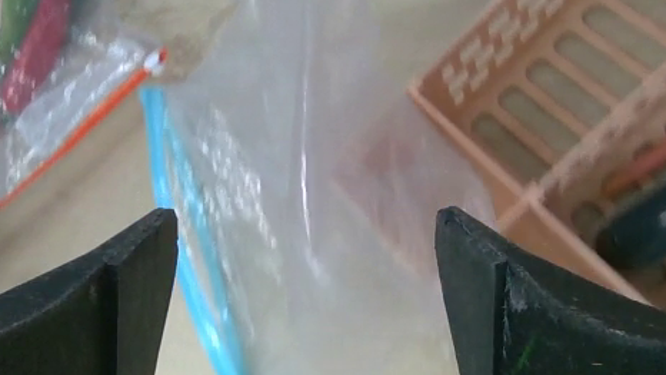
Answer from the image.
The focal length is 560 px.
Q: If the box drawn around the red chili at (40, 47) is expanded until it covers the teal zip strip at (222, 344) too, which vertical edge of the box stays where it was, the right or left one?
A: Left
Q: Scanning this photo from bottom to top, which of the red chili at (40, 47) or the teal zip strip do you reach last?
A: The red chili
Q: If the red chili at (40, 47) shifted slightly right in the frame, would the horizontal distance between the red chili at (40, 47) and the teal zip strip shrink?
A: Yes
